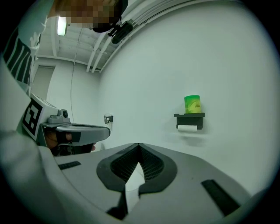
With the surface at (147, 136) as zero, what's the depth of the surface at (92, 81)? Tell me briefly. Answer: Roughly 130.4cm farther from the camera.
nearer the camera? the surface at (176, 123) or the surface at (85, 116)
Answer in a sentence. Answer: I'd say the surface at (176, 123).
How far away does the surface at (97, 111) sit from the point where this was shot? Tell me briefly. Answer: Roughly 174.7cm from the viewpoint.
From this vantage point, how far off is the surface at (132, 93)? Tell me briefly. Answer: About 73.2cm.
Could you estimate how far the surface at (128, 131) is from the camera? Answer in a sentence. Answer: I'd estimate 74.5cm.
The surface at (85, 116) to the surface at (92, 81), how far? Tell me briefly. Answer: Best guess: 119.2cm.
